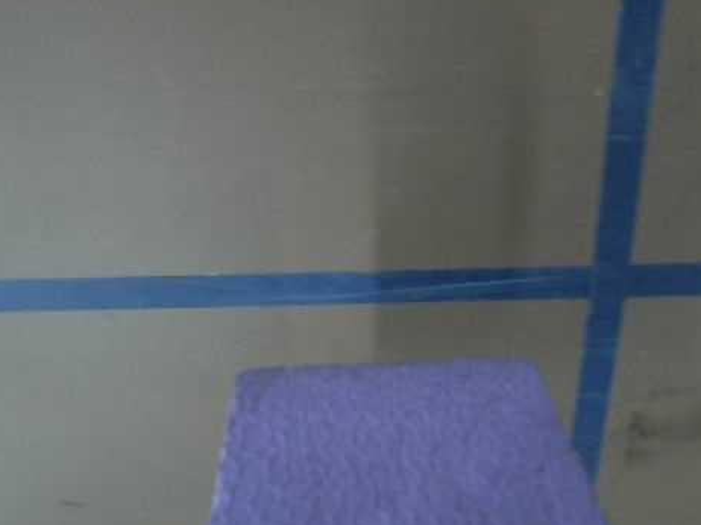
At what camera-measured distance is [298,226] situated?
188 mm

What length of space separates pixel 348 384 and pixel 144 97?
0.304 ft

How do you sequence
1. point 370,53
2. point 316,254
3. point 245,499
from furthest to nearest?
point 316,254 → point 370,53 → point 245,499

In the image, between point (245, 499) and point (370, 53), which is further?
point (370, 53)

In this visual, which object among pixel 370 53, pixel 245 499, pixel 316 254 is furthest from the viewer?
pixel 316 254

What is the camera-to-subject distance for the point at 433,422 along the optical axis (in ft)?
0.392

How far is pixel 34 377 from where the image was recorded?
0.208 m

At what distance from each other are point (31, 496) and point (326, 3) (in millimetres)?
180

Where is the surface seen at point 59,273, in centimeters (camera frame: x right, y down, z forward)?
(-8.1, 0.3, 19.4)

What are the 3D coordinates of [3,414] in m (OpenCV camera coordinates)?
(-0.107, 0.047, 0.213)

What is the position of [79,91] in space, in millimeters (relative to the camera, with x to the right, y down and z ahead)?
(-67, -42, 175)

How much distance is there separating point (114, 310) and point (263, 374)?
8.1cm

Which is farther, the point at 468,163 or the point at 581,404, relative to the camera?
the point at 581,404

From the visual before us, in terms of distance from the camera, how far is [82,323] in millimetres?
200

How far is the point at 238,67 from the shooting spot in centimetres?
17.2

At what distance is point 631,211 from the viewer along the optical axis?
0.186m

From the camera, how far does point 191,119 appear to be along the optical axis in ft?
0.581

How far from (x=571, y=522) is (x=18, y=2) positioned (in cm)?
16.2

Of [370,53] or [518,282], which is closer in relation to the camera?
[370,53]

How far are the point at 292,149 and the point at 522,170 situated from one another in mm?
59

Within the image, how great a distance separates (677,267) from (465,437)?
4.22 inches

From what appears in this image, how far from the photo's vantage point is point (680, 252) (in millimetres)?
191

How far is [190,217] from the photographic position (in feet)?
0.615
